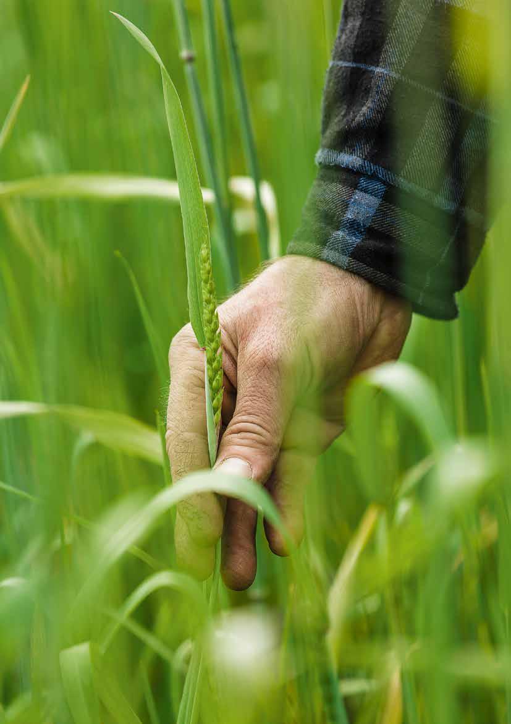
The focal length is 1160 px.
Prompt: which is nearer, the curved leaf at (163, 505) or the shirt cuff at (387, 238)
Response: the curved leaf

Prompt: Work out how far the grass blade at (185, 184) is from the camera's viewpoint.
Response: approximately 22.0 in

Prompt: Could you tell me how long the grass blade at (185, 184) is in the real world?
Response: approximately 6.4 in

